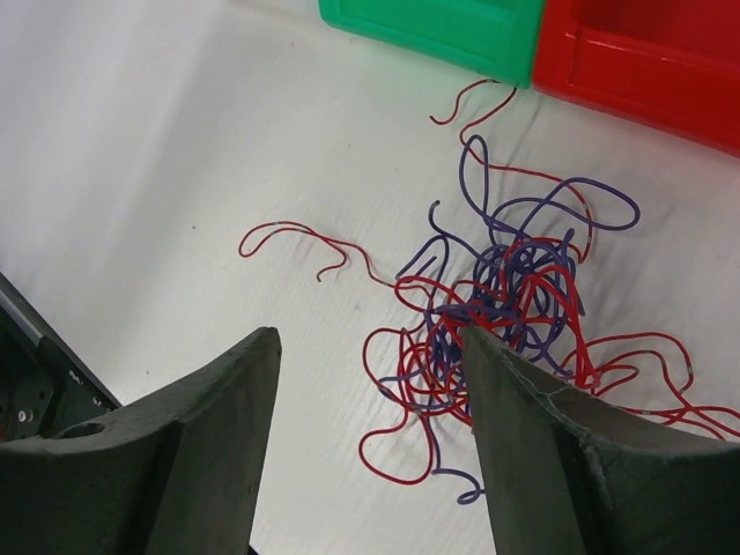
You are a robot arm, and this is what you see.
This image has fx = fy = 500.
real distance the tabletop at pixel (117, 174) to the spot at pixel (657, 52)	355 millimetres
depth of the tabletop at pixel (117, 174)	376 millimetres
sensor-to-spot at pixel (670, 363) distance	198 millimetres
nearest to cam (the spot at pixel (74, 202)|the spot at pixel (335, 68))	The spot at pixel (335, 68)
